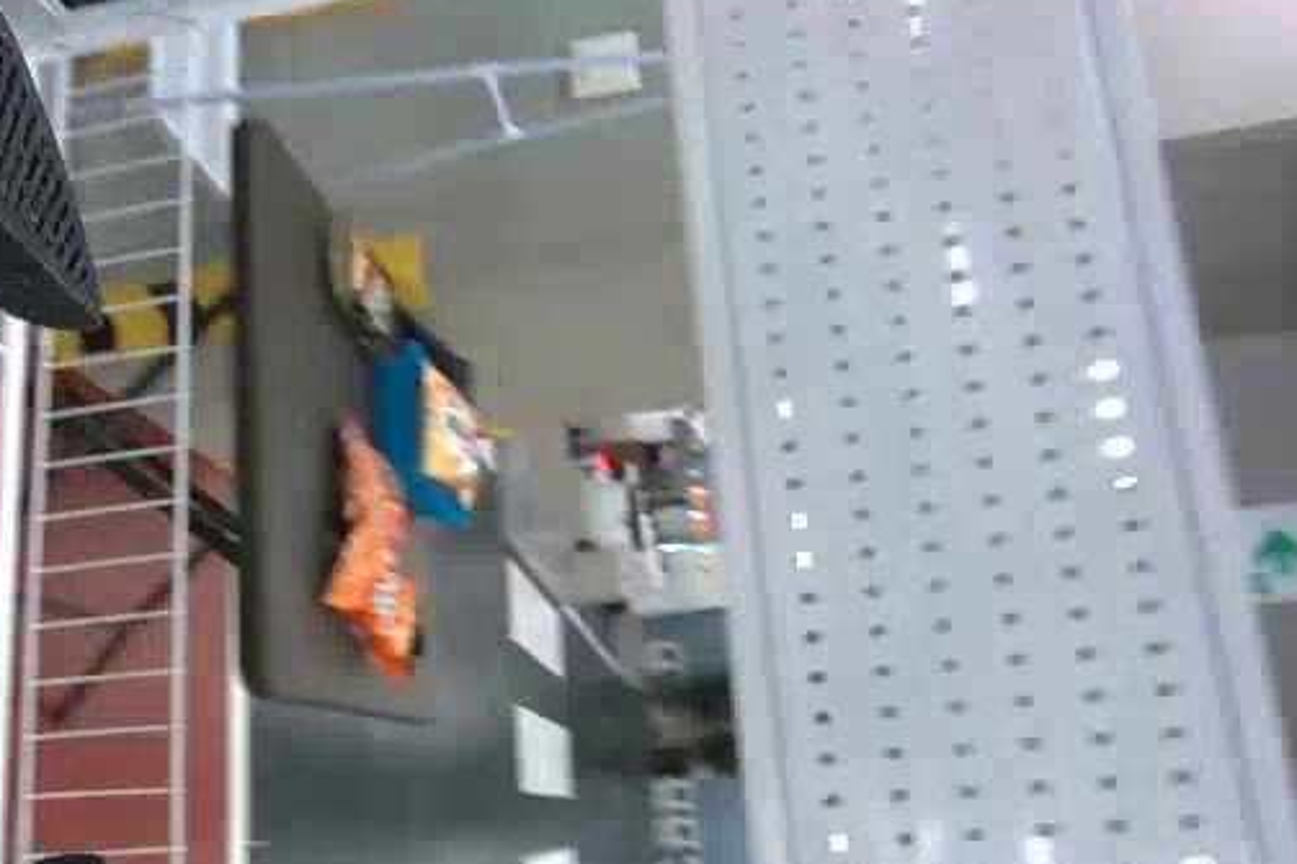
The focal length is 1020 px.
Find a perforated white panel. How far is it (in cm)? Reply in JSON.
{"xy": [988, 594], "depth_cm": 39.3}
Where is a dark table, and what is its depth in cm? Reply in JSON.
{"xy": [292, 442], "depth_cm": 131.3}
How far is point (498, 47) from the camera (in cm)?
187.3
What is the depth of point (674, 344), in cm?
213.5
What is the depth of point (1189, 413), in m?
0.392
